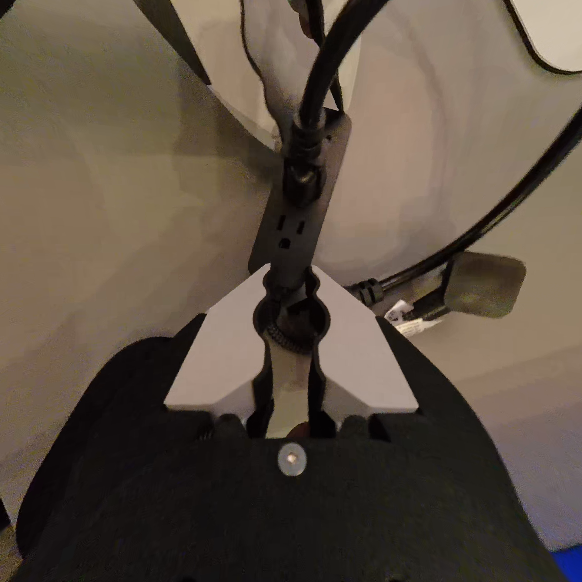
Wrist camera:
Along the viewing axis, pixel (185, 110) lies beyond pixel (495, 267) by 0.056 metres.
